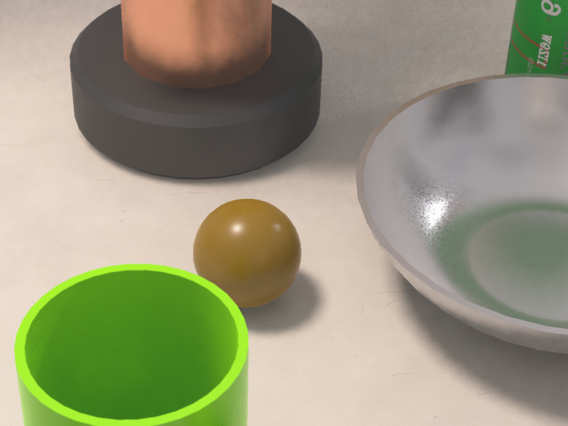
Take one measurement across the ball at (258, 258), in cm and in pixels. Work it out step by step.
Actual span ~ 4.2 cm
Endpoints: (206, 217), (291, 283)
Span in the image = sqrt((291 - 206)**2 + (283 - 217)**2) = 108 px
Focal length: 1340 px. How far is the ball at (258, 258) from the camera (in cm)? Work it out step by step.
Distance = focal length * actual span / span in the image = 1340 * 4.2 / 108 = 52.1 cm
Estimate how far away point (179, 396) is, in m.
0.451
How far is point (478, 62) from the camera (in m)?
0.682
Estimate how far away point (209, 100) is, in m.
0.587
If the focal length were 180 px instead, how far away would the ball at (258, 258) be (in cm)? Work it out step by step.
Distance = focal length * actual span / span in the image = 180 * 4.2 / 108 = 7.0 cm
